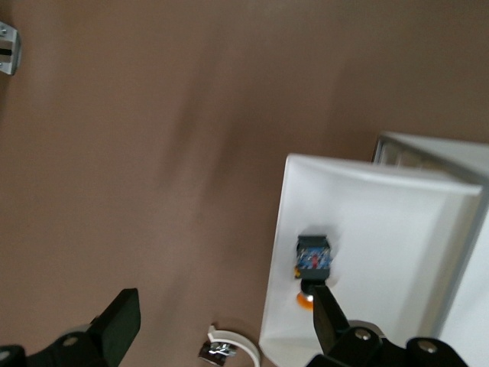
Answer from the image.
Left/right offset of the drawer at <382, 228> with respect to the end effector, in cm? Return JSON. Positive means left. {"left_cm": -15.8}
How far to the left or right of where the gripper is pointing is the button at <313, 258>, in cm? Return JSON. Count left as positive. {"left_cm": -8.5}
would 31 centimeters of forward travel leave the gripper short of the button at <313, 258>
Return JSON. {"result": false}
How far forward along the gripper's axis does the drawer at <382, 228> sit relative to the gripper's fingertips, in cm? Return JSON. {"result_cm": 15.1}
